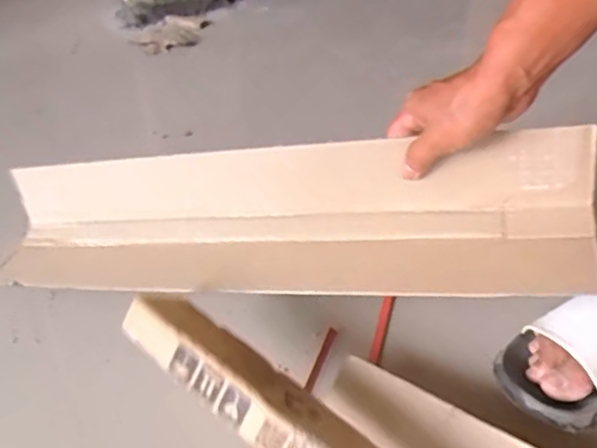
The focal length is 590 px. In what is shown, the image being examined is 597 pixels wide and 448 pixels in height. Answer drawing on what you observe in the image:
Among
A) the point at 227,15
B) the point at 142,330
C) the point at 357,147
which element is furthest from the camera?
the point at 227,15

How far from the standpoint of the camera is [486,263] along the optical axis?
0.492 m

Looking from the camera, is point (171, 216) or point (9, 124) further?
point (9, 124)

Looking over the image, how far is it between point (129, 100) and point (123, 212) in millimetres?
468

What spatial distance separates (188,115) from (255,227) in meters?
0.554

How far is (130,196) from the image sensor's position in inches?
24.93

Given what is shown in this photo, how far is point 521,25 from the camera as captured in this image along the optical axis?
0.406m

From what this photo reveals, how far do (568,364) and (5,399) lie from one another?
502 mm

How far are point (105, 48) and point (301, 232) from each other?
0.737 metres

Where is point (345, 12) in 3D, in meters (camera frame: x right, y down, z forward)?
(0.098, -0.448, 1.261)

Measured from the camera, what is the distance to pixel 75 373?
1.811 ft

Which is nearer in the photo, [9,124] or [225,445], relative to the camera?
[225,445]

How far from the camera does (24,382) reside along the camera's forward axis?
1.806 ft

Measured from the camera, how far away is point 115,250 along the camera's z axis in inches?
25.06

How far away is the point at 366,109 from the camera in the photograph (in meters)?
1.156

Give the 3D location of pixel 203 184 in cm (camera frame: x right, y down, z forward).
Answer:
(-9.7, -4.0, 59.6)

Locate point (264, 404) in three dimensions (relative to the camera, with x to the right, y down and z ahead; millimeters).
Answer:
(-25, 131, 423)

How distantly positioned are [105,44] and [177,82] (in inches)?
6.79

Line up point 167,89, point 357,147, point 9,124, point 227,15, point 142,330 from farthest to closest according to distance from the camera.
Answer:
1. point 227,15
2. point 167,89
3. point 9,124
4. point 357,147
5. point 142,330

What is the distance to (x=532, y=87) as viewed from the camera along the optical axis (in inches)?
17.33

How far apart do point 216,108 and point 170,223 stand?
52.6 cm

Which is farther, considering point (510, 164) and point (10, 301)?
point (10, 301)

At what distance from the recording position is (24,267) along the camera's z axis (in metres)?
0.651
